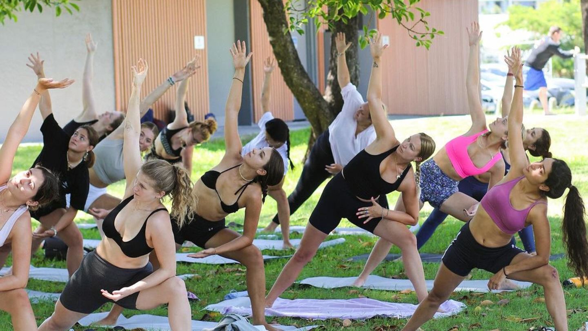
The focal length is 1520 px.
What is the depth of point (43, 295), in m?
12.680
